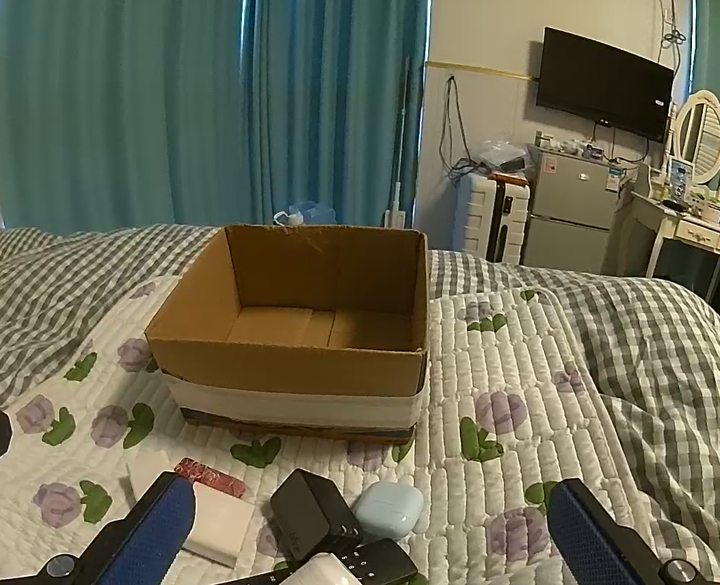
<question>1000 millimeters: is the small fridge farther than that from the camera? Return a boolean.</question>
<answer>True</answer>
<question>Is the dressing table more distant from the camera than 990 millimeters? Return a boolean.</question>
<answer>True</answer>
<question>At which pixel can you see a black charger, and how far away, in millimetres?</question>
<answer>(314, 522), 253 millimeters</answer>
